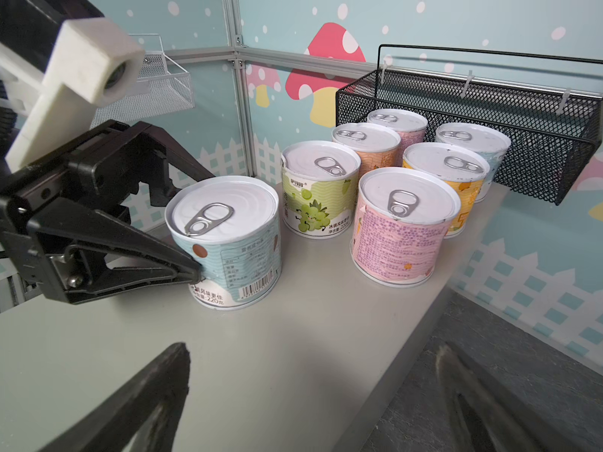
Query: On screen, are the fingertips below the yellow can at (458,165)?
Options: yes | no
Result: yes
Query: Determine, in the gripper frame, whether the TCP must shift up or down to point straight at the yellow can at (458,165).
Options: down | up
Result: up
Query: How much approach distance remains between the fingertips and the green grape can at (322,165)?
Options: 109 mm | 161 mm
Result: 161 mm
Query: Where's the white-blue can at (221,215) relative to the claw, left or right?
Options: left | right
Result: left
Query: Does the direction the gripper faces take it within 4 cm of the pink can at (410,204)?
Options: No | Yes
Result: No
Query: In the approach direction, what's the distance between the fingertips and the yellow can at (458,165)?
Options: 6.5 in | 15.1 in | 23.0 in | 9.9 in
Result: 6.5 in
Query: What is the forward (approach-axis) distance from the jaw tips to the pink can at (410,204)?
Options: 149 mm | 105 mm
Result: 105 mm
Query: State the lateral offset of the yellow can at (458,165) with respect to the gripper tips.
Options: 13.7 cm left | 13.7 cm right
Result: 13.7 cm right
